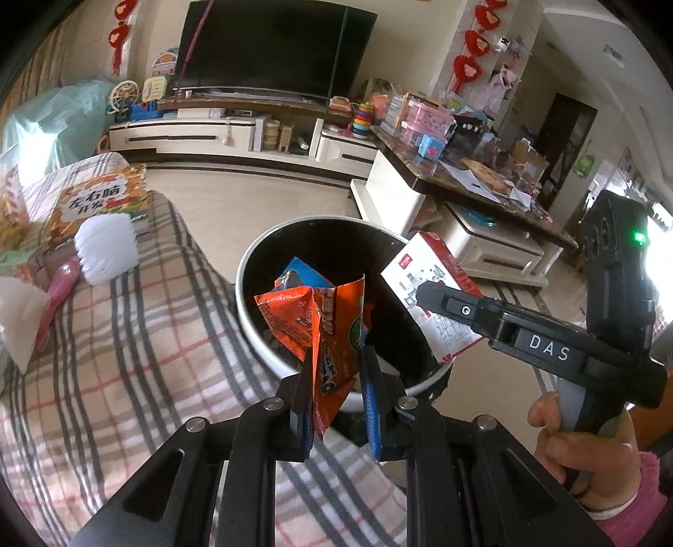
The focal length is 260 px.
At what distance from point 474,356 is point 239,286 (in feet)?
3.174

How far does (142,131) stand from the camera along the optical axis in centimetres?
105.5

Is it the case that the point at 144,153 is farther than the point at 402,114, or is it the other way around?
the point at 144,153

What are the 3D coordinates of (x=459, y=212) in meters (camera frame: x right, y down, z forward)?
(0.504, -0.326, 0.988)

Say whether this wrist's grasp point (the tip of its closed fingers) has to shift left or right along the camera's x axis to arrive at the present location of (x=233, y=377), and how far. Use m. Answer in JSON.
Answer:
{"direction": "left", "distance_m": 0.067}

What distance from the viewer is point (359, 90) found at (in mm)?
1358

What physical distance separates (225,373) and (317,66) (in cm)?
164.2

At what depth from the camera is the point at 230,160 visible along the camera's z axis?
4.408 feet

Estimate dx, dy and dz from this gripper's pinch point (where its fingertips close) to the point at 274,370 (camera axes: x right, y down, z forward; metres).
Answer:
(-0.042, 0.017, 0.027)

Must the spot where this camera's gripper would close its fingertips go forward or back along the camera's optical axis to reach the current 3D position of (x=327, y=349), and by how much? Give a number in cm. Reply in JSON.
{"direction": "back", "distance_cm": 3.6}

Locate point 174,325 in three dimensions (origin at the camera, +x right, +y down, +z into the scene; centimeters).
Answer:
(-11.8, 2.6, 15.8)

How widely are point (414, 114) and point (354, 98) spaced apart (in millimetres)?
791

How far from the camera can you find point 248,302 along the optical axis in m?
0.176

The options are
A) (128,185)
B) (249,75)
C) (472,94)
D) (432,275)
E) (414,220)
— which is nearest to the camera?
(432,275)

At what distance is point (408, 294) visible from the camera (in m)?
0.174

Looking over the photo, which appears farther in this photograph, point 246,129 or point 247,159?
point 247,159

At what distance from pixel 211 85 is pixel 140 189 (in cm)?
151.1

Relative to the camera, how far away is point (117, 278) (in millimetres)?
169

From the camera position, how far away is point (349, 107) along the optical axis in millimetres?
1257

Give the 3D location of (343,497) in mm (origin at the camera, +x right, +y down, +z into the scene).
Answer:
(2, 122, 116)

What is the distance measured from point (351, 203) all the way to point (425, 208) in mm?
523

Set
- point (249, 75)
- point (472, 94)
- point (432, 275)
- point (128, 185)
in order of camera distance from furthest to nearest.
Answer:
point (472, 94) > point (249, 75) > point (128, 185) > point (432, 275)

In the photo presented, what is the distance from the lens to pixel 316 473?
12.4 centimetres

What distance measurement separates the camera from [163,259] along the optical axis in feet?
0.650

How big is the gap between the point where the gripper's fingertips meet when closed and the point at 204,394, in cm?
9.3

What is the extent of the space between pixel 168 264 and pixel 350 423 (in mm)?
198

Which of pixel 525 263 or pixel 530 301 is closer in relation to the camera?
pixel 525 263
